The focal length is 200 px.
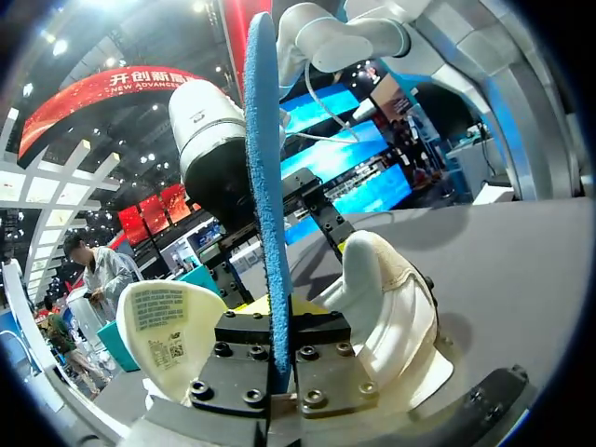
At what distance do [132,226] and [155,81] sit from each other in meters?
4.155

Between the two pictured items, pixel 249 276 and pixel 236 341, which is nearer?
pixel 236 341

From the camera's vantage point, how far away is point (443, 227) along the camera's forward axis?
258 millimetres

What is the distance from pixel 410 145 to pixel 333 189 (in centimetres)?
219.0

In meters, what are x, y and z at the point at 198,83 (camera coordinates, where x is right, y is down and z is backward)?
(-0.145, -0.218, -0.226)

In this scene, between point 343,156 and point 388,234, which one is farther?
point 343,156

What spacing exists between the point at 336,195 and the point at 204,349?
2.493 m

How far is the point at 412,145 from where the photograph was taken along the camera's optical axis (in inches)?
122.65

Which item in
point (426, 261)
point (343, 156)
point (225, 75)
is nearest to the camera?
point (426, 261)

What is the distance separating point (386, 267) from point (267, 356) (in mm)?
73

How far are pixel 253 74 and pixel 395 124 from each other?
4.494 meters

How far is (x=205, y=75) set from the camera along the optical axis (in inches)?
143.56

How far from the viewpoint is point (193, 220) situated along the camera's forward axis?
213.74 inches

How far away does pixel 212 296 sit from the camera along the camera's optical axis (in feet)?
0.357

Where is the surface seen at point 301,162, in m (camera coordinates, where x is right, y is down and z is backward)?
(0.125, -0.775, -2.453)

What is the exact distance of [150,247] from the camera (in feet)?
15.570

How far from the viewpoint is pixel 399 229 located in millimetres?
379

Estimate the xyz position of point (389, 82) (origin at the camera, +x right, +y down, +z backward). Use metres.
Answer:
(2.179, -3.115, -3.143)

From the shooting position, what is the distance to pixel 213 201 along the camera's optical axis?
0.160m

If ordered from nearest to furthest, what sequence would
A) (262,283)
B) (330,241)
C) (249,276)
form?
(330,241) < (262,283) < (249,276)

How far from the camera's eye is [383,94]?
11.365 ft

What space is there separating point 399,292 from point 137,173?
21.873 ft

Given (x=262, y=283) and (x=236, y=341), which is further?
(x=262, y=283)
